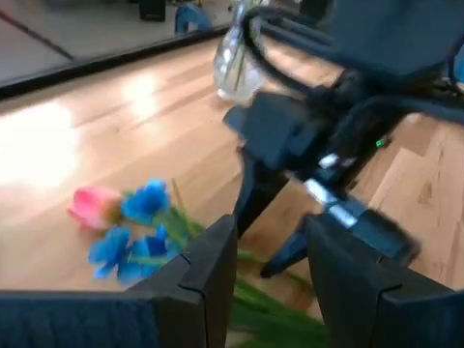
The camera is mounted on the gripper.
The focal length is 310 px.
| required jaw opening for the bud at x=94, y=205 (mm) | 42 |
